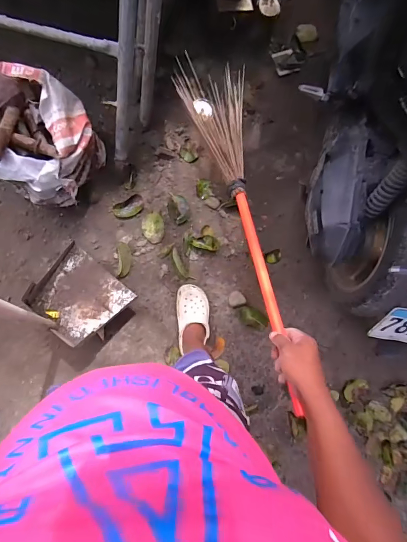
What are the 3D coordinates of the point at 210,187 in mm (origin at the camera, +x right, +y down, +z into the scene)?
(26, -346, 1430)

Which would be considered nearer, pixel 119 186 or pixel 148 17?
pixel 148 17

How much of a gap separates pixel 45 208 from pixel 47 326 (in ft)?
1.841

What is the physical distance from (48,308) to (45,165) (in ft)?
1.556

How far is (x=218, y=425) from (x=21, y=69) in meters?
1.141

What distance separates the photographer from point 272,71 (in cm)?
154.5

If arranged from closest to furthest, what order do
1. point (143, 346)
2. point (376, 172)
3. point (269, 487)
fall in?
point (269, 487), point (376, 172), point (143, 346)

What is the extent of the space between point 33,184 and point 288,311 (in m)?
1.074

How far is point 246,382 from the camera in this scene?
55.40 inches

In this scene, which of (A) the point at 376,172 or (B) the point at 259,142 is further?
(B) the point at 259,142

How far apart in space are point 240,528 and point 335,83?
126.4cm

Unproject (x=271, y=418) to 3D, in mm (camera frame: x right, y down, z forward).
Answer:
(274, 602, 1394)

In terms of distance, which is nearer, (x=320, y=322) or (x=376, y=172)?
(x=376, y=172)

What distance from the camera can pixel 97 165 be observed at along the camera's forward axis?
1.366m

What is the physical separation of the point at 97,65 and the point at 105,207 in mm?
580

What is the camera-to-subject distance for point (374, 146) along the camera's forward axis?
3.437ft

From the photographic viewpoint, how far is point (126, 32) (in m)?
0.923

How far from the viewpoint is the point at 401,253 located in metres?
0.960

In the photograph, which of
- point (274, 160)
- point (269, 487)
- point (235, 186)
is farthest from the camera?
point (274, 160)

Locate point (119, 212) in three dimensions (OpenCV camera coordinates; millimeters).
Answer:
(-338, -235, 1367)

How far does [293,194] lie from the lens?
56.01 inches

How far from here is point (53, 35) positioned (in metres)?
0.919

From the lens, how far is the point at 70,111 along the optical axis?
3.539ft
